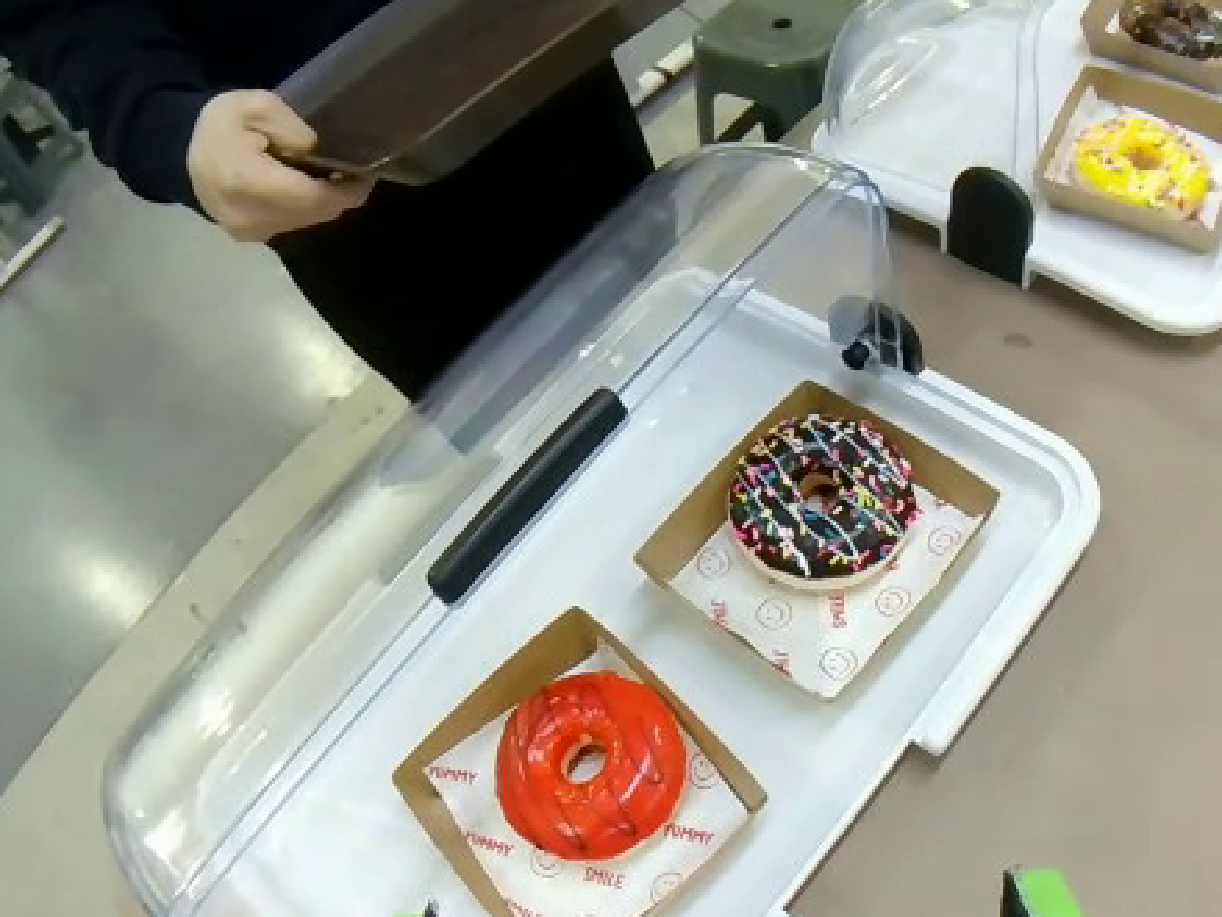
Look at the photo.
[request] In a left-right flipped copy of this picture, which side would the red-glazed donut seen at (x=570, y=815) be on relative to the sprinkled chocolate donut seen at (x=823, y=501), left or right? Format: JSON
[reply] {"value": "right"}
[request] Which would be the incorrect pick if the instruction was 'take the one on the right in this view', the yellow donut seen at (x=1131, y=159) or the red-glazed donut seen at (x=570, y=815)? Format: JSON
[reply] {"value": "the red-glazed donut"}
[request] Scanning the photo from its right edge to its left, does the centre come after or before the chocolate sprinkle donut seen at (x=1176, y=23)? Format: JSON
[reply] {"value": "after"}
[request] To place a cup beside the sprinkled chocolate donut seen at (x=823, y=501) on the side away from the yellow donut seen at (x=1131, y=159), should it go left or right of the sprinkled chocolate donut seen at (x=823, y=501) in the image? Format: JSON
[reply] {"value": "left"}
